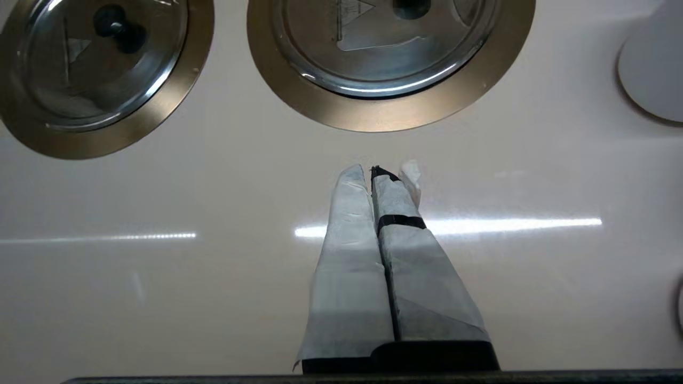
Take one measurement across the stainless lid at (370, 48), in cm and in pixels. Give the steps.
Actual size ~ 19.5 cm
Opposite edges: (279, 48), (478, 48)
Size in the image = 478 - 279 = 199 px
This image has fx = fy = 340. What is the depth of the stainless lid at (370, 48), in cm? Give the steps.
Distance = focal length * actual size / size in the image = 340 * 19.5 / 199 = 33.3 cm
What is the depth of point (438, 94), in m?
0.320
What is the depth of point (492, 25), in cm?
31.2
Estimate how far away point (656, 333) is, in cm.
26.1
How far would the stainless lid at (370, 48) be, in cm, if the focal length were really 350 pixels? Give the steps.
Distance = focal length * actual size / size in the image = 350 * 19.5 / 199 = 34.3 cm
